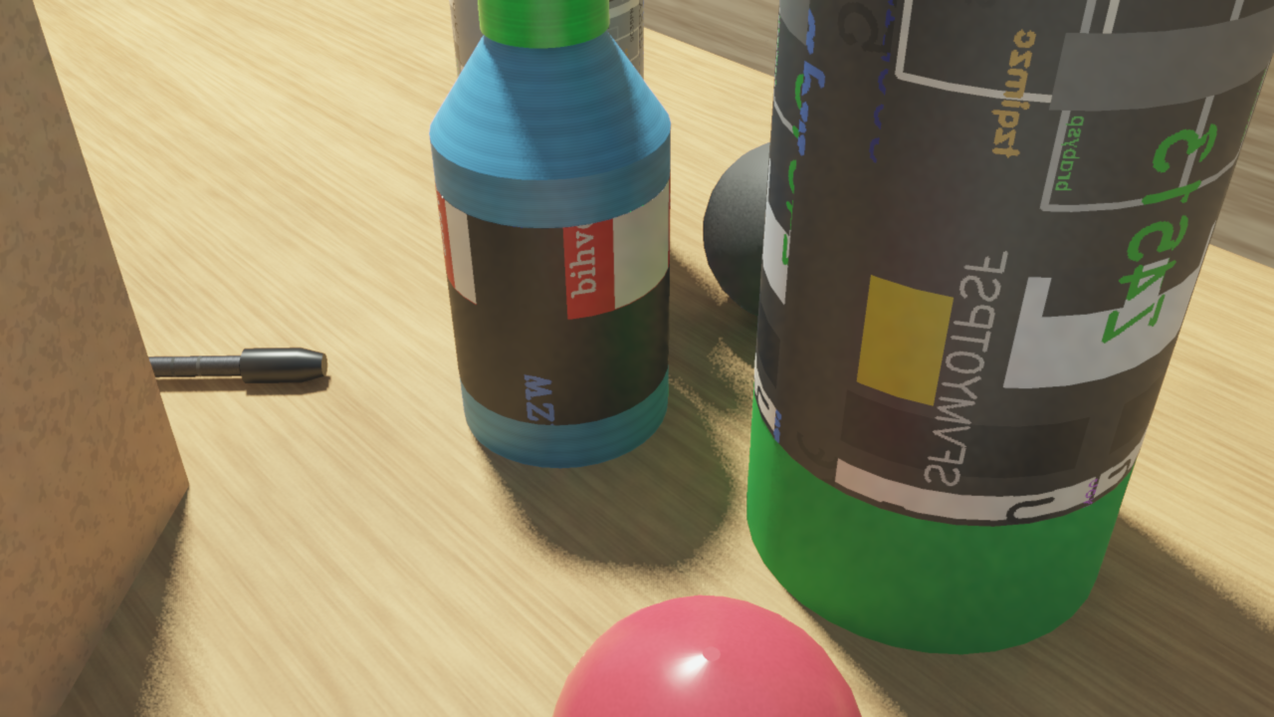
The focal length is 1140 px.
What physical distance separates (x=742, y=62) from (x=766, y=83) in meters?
0.180

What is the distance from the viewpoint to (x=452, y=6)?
0.344 meters

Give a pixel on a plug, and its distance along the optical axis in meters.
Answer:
(248, 365), 0.331 meters

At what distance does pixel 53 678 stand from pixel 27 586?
24 millimetres

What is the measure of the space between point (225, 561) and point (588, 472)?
0.094 metres

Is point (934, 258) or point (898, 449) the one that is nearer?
point (934, 258)

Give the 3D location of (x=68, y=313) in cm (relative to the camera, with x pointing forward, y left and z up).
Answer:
(24.2, 12.1, 1.0)

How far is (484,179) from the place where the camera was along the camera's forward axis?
259 mm

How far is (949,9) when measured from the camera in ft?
0.573

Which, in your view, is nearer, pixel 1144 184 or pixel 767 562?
pixel 1144 184

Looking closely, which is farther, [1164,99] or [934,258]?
[934,258]

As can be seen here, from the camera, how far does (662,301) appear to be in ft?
0.973

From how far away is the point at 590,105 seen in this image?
257 millimetres

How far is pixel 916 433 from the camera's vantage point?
0.221m

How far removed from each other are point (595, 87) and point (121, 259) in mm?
220

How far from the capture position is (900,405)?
8.63 inches

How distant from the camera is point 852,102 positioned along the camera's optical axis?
19.4 cm

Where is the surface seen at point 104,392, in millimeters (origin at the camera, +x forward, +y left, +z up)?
(258, 121, -8)
